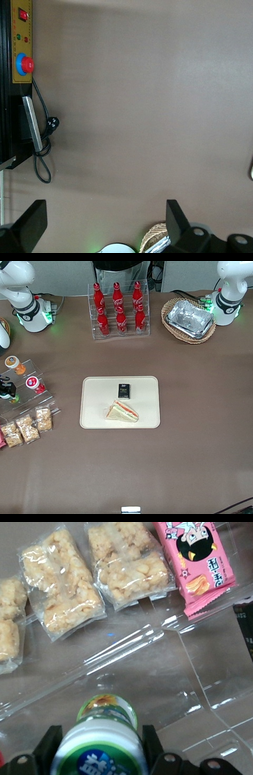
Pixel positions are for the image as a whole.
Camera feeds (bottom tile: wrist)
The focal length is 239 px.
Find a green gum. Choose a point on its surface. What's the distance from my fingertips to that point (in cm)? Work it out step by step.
Where the fingertips would meet: at (103, 734), depth: about 15.5 cm
Green gum: at (101, 762), depth: about 11.9 cm
Ahead = object depth - fingertip depth = 11.9 - 15.5 = -3.6 cm
Right of the fingertips: about 0.1 cm
Down from the fingertips: about 0.2 cm
Distance = sqrt(ahead^2 + right^2 + down^2) = sqrt((-3.6)^2 + 0.1^2 + 0.2^2) = 3.6 cm
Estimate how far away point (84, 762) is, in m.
0.119
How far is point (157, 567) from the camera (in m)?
0.227
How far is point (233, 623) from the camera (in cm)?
28.7
